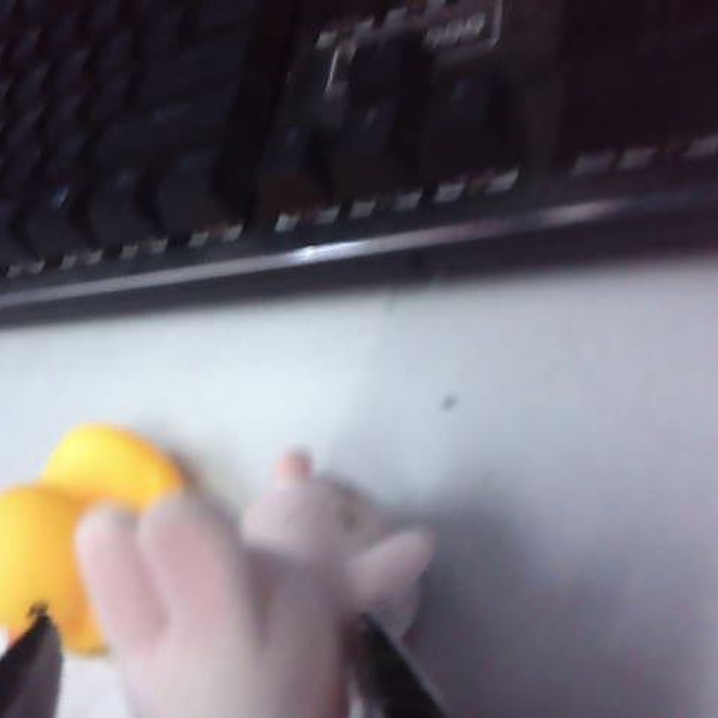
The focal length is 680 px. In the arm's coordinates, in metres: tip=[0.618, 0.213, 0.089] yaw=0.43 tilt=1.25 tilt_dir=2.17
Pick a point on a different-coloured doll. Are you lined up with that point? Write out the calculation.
Different-coloured doll: pixel (264, 591)
Going straight down, the gripper lands at: (206, 621)
Error right in the picture: about 0.012 m
Error up in the picture: about 0.000 m
Picture right, in the arm's axes = (cos(yaw), sin(yaw)) = (cos(0.43), sin(0.43)) = (0.909, 0.417)
Picture up, in the arm's axes = (-sin(yaw), cos(yaw)) = (-0.417, 0.909)
Move = error right * picture right + error up * picture up = 0.012 * (0.909, 0.417) + 0.000 * (-0.417, 0.909) = (0.011, 0.005) m
Goal = tip + move = (0.618, 0.213) + (0.011, 0.005) = (0.629, 0.218) m
Length of the move = sqrt(0.011^2 + 0.005^2) = 0.012 m
Lined up (within 0.02 m)? 0.012 < 0.02, so yes
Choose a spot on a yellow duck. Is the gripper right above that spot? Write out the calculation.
Yellow duck: pixel (30, 561)
Going straight down, the gripper lands at: (206, 621)
Error right in the picture: about -0.043 m
Error up in the picture: about 0.016 m
Picture right, in the arm's axes = (cos(yaw), sin(yaw)) = (cos(0.43), sin(0.43)) = (0.909, 0.417)
Picture up, in the arm's axes = (-sin(yaw), cos(yaw)) = (-0.417, 0.909)
Move = error right * picture right + error up * picture up = -0.043 * (0.909, 0.417) + 0.016 * (-0.417, 0.909) = (-0.046, -0.003) m
Goal = tip + move = (0.618, 0.213) + (-0.046, -0.003) = (0.572, 0.210) m
Length of the move = sqrt((-0.046)^2 + (-0.003)^2) = 0.046 m
Lined up (within 0.02 m)? 0.046 >= 0.02, so no
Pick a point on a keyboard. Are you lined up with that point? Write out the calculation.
Keyboard: pixel (157, 166)
Going straight down, the gripper lands at: (206, 621)
Error right in the picture: about -0.024 m
Error up in the picture: about 0.114 m
Picture right, in the arm's axes = (cos(yaw), sin(yaw)) = (cos(0.43), sin(0.43)) = (0.909, 0.417)
Picture up, in the arm's axes = (-sin(yaw), cos(yaw)) = (-0.417, 0.909)
Move = error right * picture right + error up * picture up = -0.024 * (0.909, 0.417) + 0.114 * (-0.417, 0.909) = (-0.069, 0.094) m
Goal = tip + move = (0.618, 0.213) + (-0.069, 0.094) = (0.549, 0.307) m
Length of the move = sqrt((-0.069)^2 + 0.094^2) = 0.117 m
Lined up (within 0.02 m)? 0.117 >= 0.02, so no
